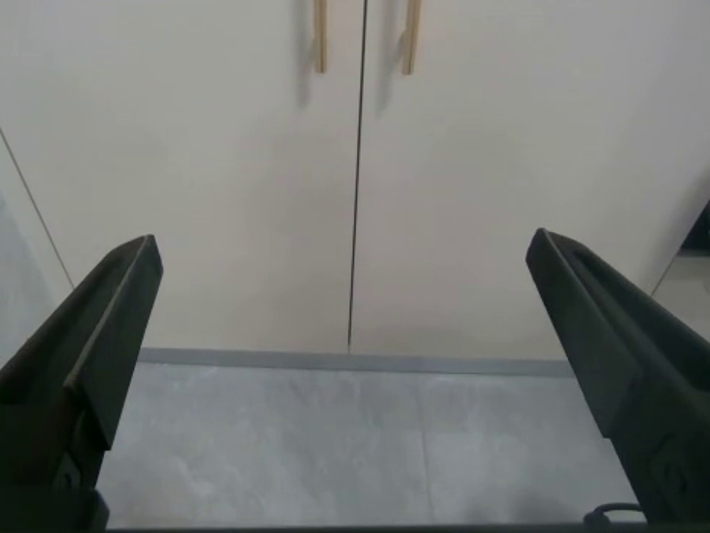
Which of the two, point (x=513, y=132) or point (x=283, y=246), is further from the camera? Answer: point (x=283, y=246)
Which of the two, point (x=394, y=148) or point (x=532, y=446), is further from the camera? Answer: point (x=532, y=446)
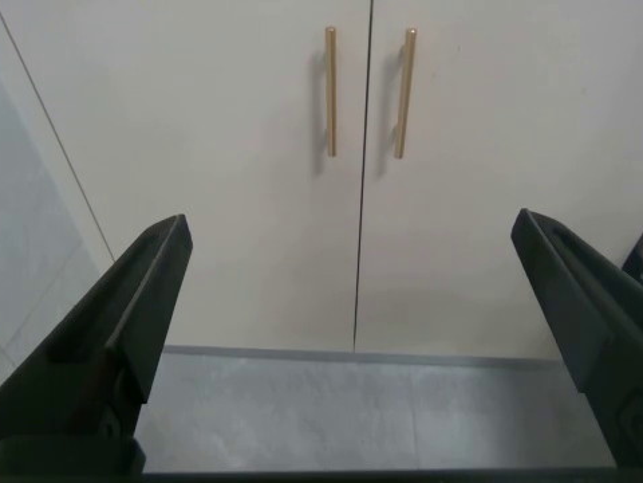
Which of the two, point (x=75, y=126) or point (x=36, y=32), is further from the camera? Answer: point (x=75, y=126)
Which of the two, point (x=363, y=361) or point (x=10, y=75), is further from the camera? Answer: point (x=363, y=361)
